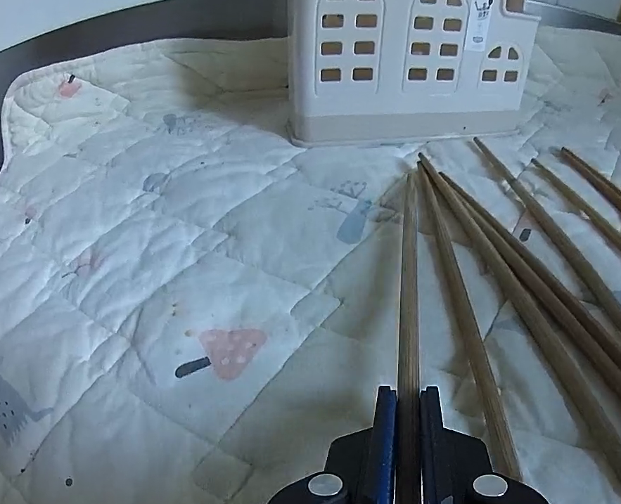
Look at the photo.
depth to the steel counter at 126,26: 360 millimeters.
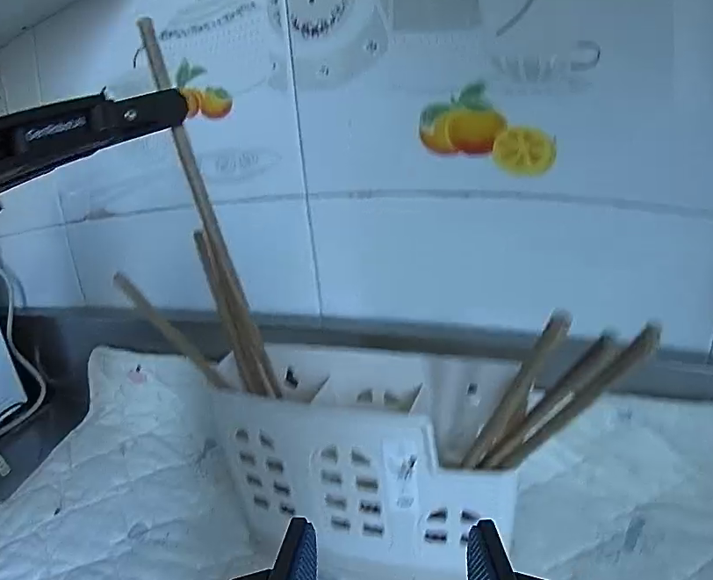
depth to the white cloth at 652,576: 291 millimeters.
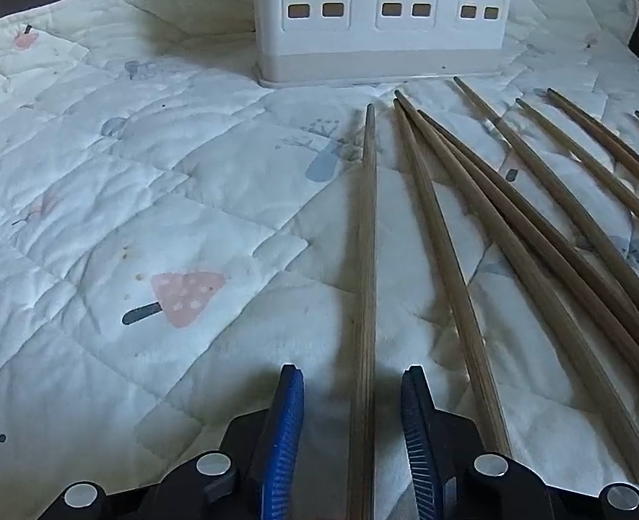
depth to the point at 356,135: 232 millimeters.
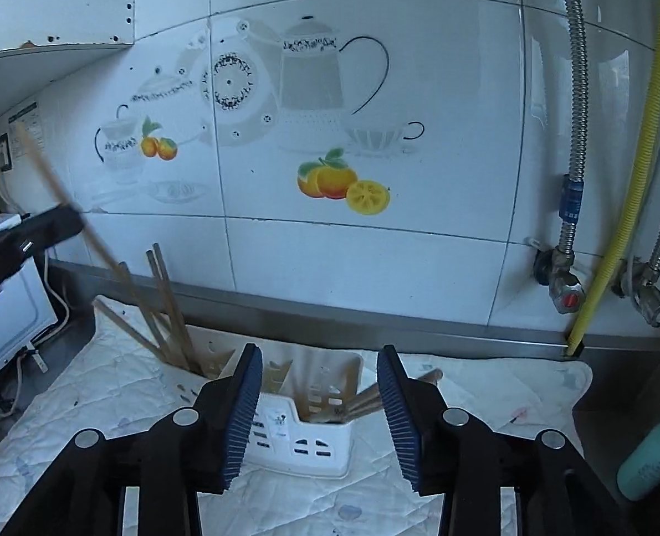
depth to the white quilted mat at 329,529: 266 millimeters.
